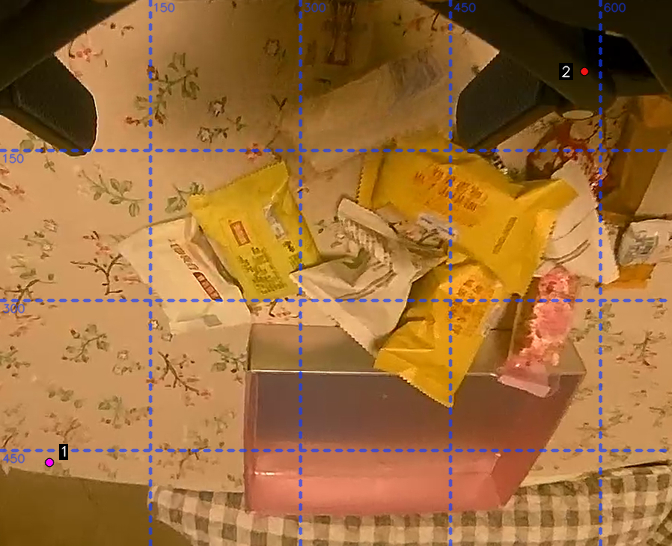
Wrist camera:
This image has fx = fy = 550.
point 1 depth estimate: 49.6 cm
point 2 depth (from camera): 7.6 cm
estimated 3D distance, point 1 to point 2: 58.2 cm
